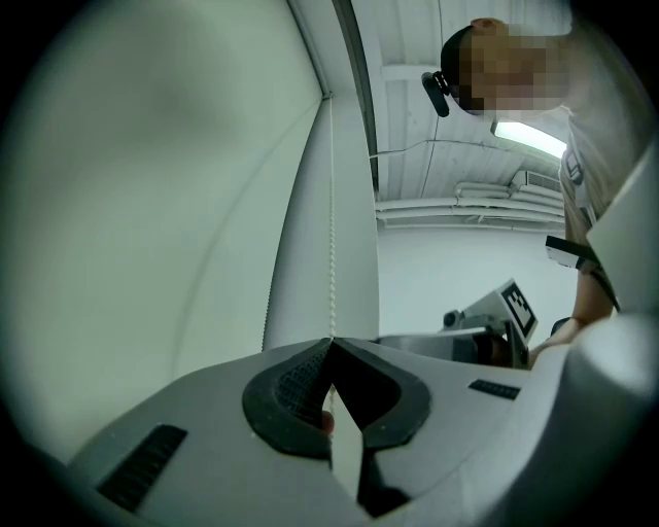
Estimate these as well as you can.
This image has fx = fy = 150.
How much distance separates the camera from the spot at <427, 208>?
[1] 0.95m
[2] 1.55m
[3] 4.09m
[4] 2.52m
[2] 1.55m
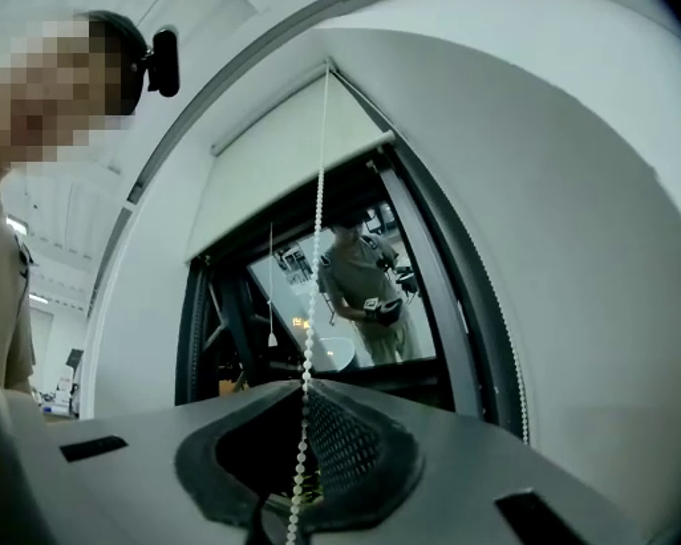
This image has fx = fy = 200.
How much distance separates the camera from the spot at <275, 97>?
[1] 0.20m
[2] 0.10m
[3] 0.77m
[4] 0.39m
[3] 0.77m
